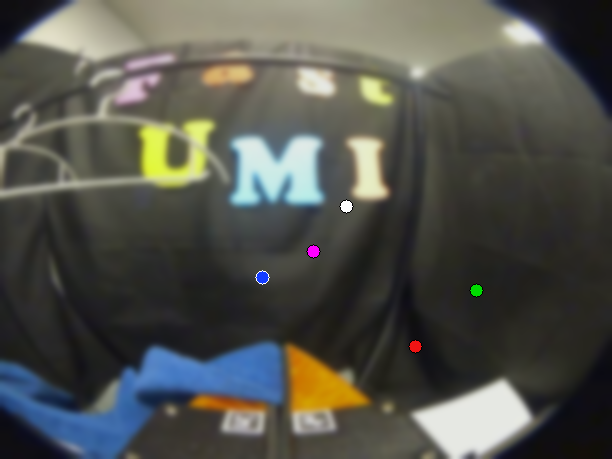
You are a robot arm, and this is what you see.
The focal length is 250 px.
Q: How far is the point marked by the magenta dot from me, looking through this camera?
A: 37.1 inches.
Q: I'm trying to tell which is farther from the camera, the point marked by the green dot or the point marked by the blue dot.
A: The point marked by the blue dot.
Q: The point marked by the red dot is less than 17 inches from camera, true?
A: No.
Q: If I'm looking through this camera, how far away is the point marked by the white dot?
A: 37.9 inches.
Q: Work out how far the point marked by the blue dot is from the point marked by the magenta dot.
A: 9.1 inches.
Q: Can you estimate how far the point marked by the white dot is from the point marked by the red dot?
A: 32.1 inches.
